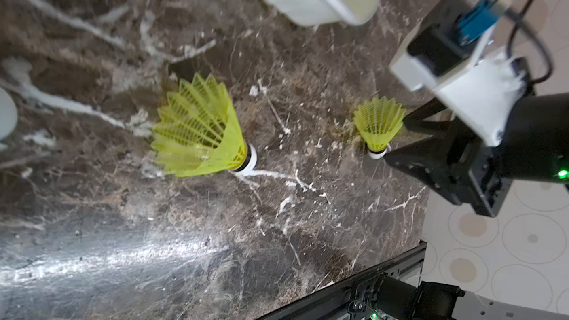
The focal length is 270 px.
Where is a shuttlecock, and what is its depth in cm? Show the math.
Location: (380, 114)
Edge pixels: (355, 112), (394, 135)
Size in the image = √((394 − 355)² + (135 − 112)²) = 45 px
Physical size ≈ 6.0 cm
Depth = focal length × physical size / size in the image = 270 × 6.0 / 45 = 36.0 cm
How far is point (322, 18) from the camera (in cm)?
22.8
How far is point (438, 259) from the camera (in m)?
0.736
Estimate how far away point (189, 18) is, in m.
0.192
